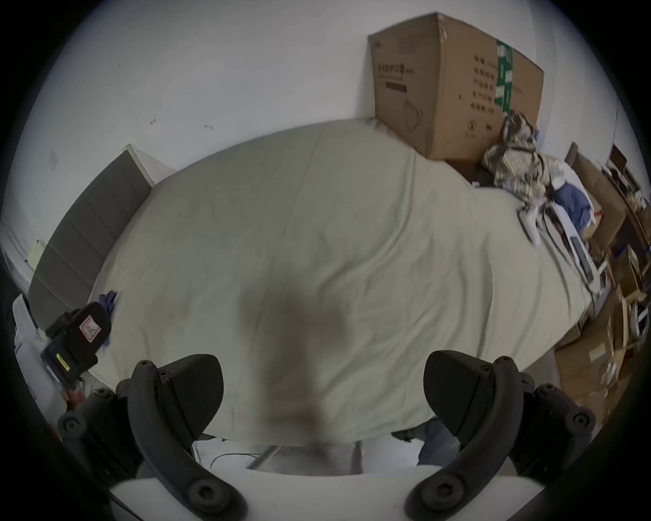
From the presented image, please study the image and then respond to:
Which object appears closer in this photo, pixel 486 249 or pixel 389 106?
pixel 486 249

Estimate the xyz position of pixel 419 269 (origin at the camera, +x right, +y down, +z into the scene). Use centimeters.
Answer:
(14.9, 1.3, 28.1)

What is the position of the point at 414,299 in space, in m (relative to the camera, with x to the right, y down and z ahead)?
(0.129, 0.056, 0.258)

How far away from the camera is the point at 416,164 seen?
446mm

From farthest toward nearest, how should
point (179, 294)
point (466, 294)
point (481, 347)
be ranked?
1. point (179, 294)
2. point (466, 294)
3. point (481, 347)

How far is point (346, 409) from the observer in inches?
7.65

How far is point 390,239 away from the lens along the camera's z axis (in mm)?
319

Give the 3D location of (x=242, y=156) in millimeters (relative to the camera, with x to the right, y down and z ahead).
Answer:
(-330, -413, 648)

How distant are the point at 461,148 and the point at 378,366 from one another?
0.646 metres

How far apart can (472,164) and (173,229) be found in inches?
37.02

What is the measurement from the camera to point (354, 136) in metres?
0.588

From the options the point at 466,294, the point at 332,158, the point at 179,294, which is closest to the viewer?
the point at 466,294

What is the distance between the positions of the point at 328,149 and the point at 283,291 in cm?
48.3

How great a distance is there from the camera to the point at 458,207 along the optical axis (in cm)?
34.1

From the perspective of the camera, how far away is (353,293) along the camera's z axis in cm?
27.8

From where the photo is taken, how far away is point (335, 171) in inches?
18.18

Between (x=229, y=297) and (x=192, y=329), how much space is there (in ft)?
0.320

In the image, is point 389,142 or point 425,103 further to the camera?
point 389,142

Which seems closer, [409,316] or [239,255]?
[409,316]

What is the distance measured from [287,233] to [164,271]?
338mm

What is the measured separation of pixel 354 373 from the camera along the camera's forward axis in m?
0.218

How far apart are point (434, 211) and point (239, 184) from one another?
522 millimetres

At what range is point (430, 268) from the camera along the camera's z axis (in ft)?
0.918
